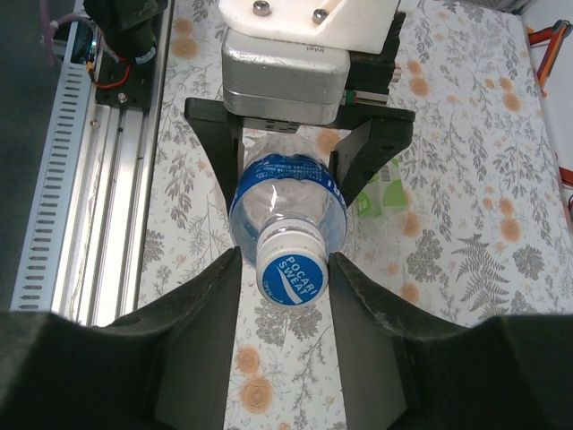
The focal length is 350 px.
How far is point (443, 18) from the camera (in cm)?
69.8
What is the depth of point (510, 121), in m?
0.66
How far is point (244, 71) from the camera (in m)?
0.11
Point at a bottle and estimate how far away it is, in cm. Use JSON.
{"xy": [287, 214], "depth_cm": 16.1}
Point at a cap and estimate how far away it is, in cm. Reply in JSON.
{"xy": [291, 250], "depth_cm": 13.6}
